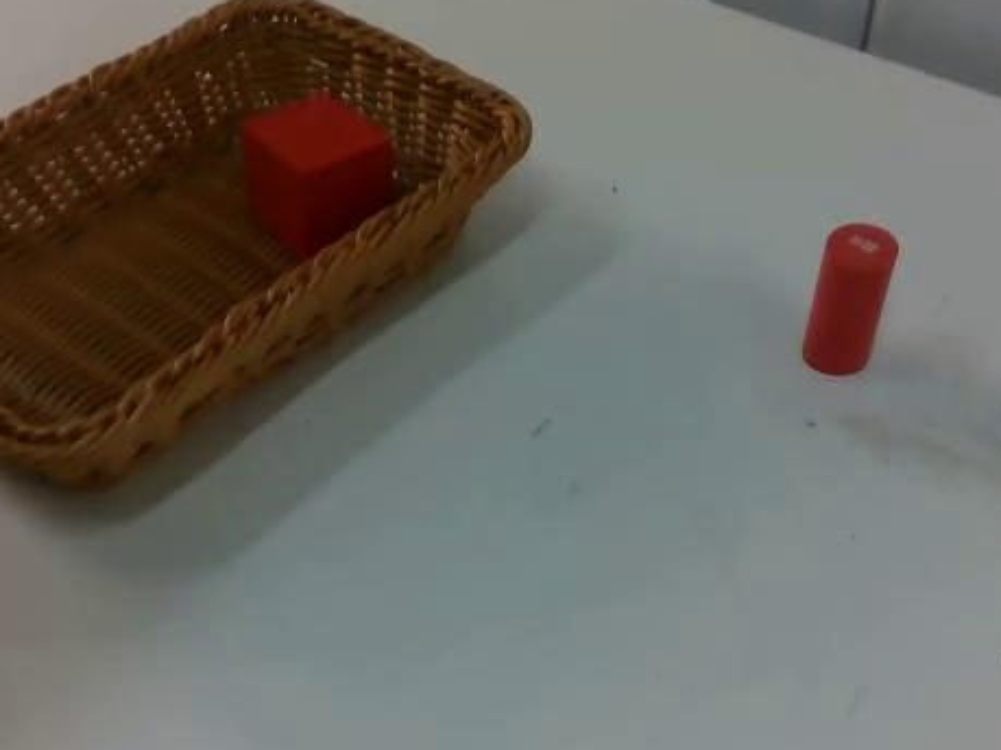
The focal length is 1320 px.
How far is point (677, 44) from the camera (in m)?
0.77
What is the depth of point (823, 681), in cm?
47.5
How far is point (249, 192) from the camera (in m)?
0.62
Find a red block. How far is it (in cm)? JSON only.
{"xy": [319, 162], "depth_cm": 57.6}
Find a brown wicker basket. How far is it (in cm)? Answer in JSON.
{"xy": [66, 282], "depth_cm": 60.9}
